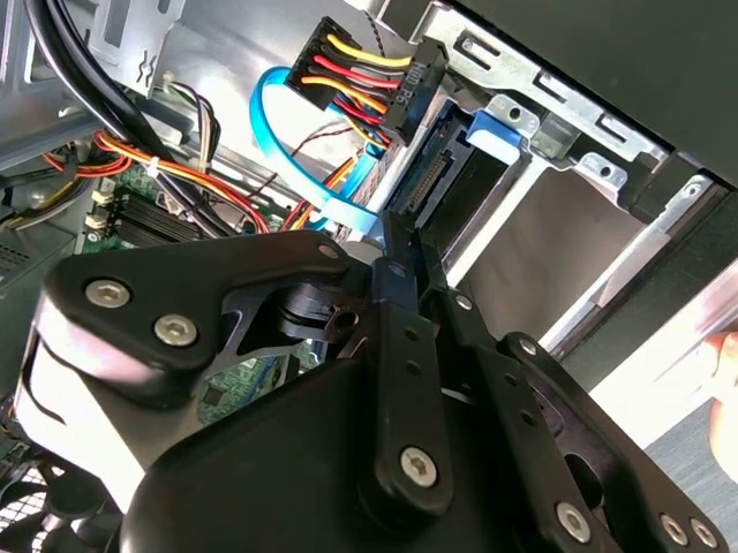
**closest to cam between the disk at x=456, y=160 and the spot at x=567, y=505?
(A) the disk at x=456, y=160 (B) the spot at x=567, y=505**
(B) the spot at x=567, y=505

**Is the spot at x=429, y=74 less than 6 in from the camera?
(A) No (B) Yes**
(B) Yes

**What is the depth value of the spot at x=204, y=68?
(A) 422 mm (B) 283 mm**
(B) 283 mm

